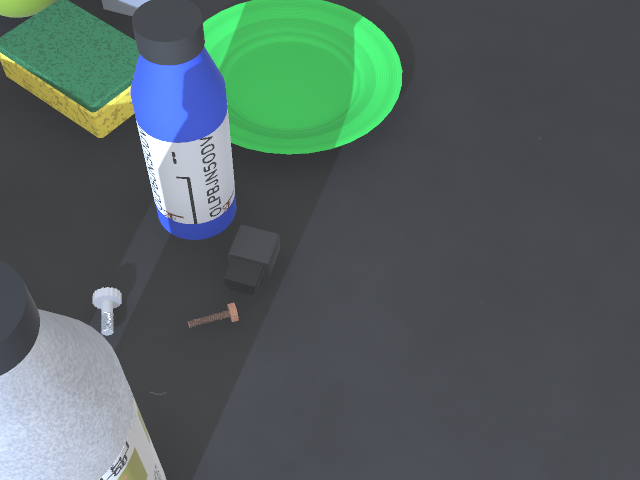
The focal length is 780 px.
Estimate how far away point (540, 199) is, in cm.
45.6
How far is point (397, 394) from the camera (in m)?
0.382
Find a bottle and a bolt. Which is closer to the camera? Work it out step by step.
Bottle: at (182, 120), depth: about 35.4 cm
Bolt: at (106, 306), depth: about 39.3 cm
Depths: 35.4 < 39.3
Closer to the camera: bottle
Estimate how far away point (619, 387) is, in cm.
38.8
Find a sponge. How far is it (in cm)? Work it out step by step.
Location: (74, 65)
Edge pixels: (48, 103), (102, 21)
Size in pixels = sqrt((102 - 48)^2 + (103 - 21)^2) = 98 px
Physical size: about 6.2 cm
Distance = focal length * physical size / size in pixels = 780 * 6.2 / 98 = 49.3 cm
